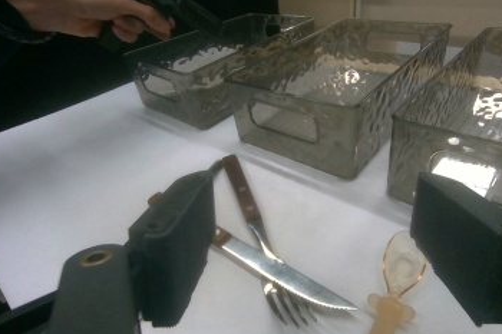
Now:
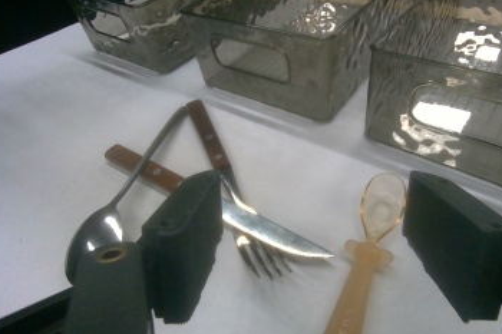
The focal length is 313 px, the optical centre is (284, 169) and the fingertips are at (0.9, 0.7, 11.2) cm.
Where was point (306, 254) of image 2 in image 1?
[330, 305]
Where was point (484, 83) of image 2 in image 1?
[498, 152]
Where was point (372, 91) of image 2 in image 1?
[393, 153]
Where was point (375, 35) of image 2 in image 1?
[396, 102]
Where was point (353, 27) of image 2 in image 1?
[376, 97]
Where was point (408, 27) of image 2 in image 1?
[426, 97]
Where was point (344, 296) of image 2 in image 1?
out of view
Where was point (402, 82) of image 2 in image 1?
[421, 147]
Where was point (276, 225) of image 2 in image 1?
[301, 276]
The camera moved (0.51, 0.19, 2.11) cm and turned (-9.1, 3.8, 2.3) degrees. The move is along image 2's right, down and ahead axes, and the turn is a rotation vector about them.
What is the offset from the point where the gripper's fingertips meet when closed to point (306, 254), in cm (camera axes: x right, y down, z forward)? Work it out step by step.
Match in image 1: (330, 305)
Lens distortion: small
With the camera's turn undone = (330, 305) rotated by (9.1, -3.8, -2.3) degrees = (311, 247)
Disparity in y = 247 - 254 = -7 px, too small to triangulate
Estimated depth ≈ 18.3 cm
Right of the camera = (x - centre x) × depth / focal length = (306 - 284) × 18.3 / 313 = 1.3 cm
Down from the camera = (y - centre y) × depth / focal length = (254 - 169) × 18.3 / 313 = 5.0 cm
Offset = (right, down, depth) - fingertips = (1.3, 5.0, 18.3) - (0.9, 0.7, 11.2) = (0.4, 4.3, 7.1) cm
Between the fingers? no
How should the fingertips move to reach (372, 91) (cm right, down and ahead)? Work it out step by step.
Match in image 1: (393, 153)
Lens distortion: small
With the camera's turn undone = (393, 153) rotated by (9.1, -3.8, -2.3) degrees = (371, 99)
Disparity in y = 99 - 91 = 8 px, too small to triangulate
Estimated depth ≈ 22.1 cm
Right of the camera = (x - centre x) × depth / focal length = (372 - 284) × 22.1 / 313 = 6.2 cm
Down from the camera = (y - centre y) × depth / focal length = (91 - 169) × 22.1 / 313 = -5.5 cm
Offset = (right, down, depth) - fingertips = (6.2, -5.5, 22.1) - (0.9, 0.7, 11.2) = (5.3, -6.2, 10.9) cm
Between the fingers? no
